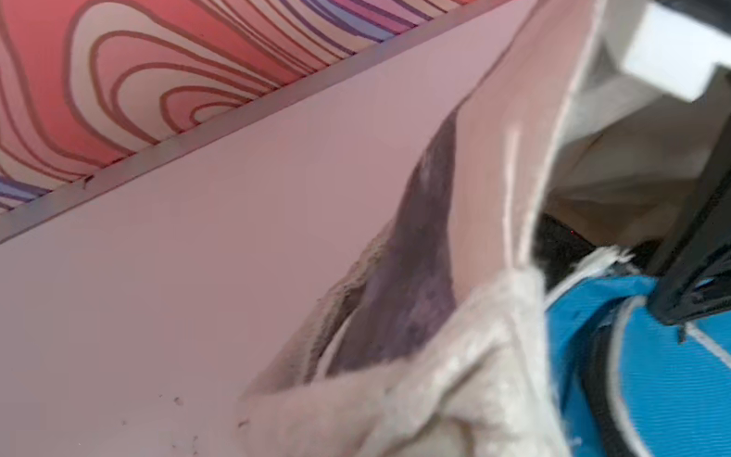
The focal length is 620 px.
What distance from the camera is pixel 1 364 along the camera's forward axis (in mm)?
453

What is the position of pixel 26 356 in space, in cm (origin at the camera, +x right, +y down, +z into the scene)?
(-19.4, 7.1, 45.4)

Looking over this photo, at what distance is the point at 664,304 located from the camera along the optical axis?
0.737 ft

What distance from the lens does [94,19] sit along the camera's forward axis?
472mm

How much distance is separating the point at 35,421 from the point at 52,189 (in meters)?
0.173

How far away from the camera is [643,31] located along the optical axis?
15.1 cm

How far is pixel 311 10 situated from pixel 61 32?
172 mm

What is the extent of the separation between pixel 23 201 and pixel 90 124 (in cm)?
7.1

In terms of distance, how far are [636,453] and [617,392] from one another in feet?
0.064

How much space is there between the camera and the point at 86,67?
49.1cm

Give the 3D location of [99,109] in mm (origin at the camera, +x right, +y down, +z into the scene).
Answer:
(-179, -81, 515)

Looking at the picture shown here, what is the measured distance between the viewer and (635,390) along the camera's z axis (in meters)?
0.206

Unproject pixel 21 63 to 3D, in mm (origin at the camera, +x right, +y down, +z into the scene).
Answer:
(-206, -99, 471)

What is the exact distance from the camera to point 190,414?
0.420 m

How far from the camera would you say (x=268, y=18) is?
0.531m

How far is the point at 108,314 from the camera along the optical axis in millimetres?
462
